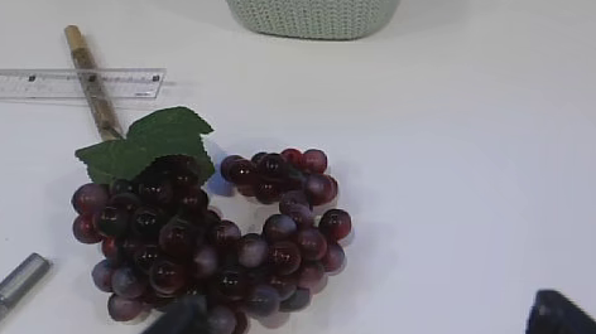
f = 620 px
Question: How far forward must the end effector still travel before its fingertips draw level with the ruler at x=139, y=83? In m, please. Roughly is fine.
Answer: ~0.36 m

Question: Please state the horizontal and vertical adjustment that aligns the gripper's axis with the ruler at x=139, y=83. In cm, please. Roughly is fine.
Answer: Left 16 cm, then down 5 cm

